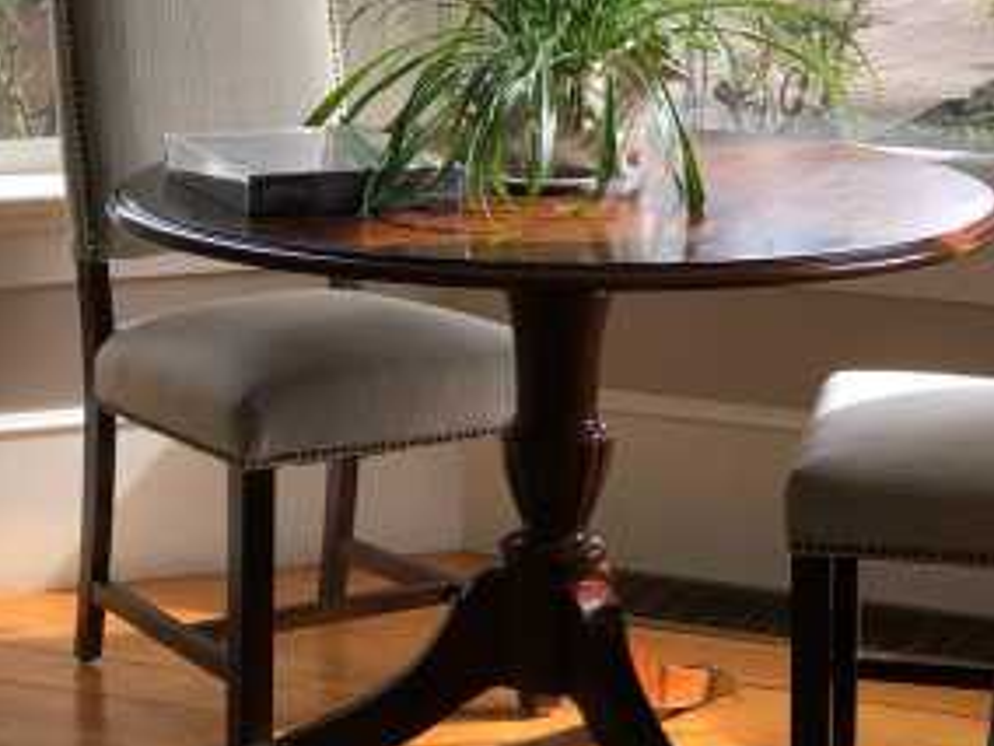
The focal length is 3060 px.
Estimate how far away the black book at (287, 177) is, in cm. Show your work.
Opposite edges: (162, 161), (381, 161)
Physical size ≈ 24.3 cm
Size in the image = 381 - 162 = 219 px
Depth = focal length × physical size / size in the image = 3060 × 24.3 / 219 = 339.5 cm
